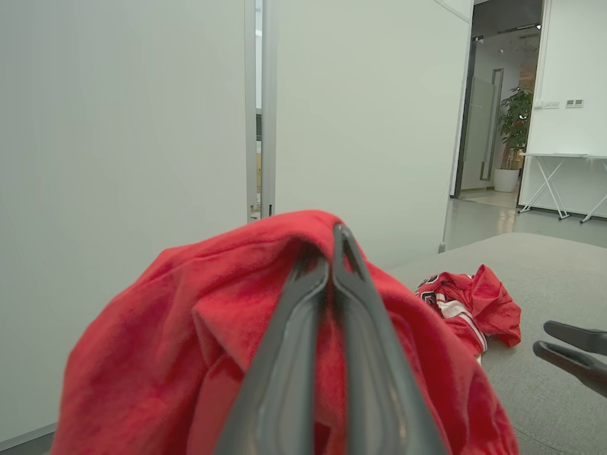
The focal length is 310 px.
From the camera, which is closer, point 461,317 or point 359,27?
point 461,317

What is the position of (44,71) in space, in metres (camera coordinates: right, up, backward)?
(-0.451, 0.273, -0.529)

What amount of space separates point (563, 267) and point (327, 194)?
2.254 feet

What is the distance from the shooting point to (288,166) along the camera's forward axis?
2.862 feet

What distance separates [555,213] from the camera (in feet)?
11.085

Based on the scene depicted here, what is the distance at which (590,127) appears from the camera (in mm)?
2812

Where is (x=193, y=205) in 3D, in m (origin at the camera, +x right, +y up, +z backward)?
(-0.257, 0.054, -0.742)

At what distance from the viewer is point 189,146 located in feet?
2.316

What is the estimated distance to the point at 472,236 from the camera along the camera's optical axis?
2.716m

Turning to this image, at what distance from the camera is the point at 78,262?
62.8 cm

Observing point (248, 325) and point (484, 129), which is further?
point (484, 129)

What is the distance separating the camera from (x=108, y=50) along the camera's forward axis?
576mm

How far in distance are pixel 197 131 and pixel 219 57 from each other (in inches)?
7.05

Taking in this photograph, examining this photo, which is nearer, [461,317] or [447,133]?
[461,317]

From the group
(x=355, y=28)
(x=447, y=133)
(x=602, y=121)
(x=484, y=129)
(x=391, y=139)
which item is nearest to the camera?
(x=355, y=28)

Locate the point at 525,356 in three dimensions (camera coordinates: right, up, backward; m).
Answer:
(0.335, -0.196, -0.444)

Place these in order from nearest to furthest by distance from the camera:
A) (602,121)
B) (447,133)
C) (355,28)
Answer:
(355,28) → (447,133) → (602,121)

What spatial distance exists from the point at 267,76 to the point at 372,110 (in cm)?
40.6

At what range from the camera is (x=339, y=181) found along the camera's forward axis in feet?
3.281

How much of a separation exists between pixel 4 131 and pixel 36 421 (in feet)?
1.901

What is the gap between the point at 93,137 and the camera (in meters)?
0.597

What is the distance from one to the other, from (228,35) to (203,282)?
0.778m

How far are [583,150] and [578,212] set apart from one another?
0.674m
